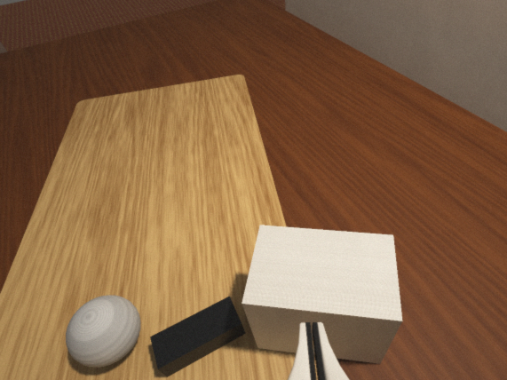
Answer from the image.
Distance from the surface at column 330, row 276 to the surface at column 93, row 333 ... 144 mm
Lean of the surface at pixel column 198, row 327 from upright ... 90°
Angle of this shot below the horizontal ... 46°
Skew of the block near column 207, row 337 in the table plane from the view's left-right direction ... 25°
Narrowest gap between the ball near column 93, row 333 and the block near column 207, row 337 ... 9 mm
